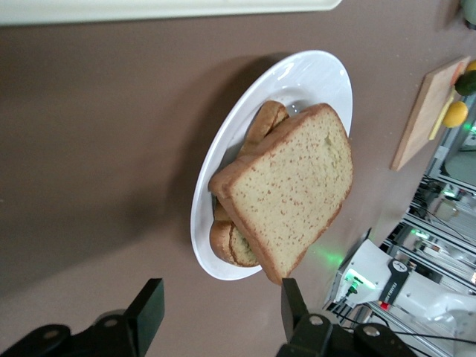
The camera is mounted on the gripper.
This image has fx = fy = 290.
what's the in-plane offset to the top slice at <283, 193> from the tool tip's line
Right by 44 mm / up by 48 mm.

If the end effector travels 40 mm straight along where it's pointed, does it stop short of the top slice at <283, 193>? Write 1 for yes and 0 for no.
1

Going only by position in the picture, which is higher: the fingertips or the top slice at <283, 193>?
The top slice at <283, 193>.

